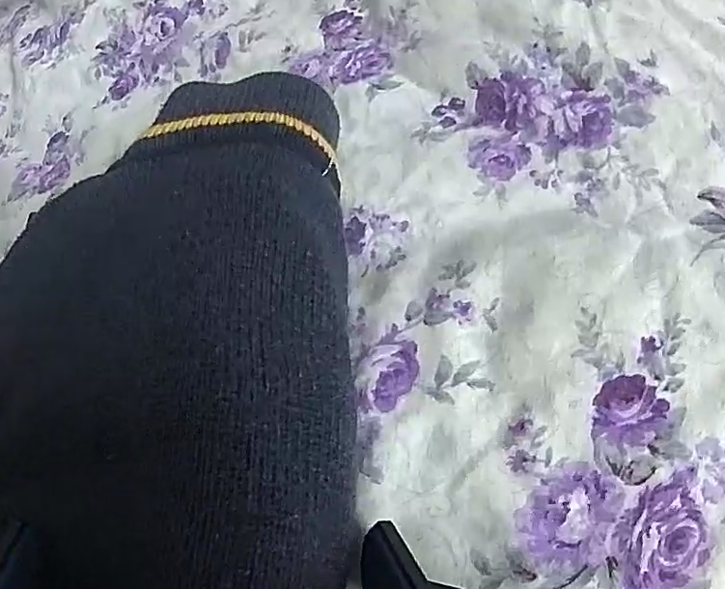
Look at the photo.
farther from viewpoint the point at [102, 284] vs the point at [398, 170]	the point at [398, 170]
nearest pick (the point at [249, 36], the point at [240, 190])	the point at [240, 190]
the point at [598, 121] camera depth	146 millimetres
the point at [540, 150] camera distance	150 millimetres
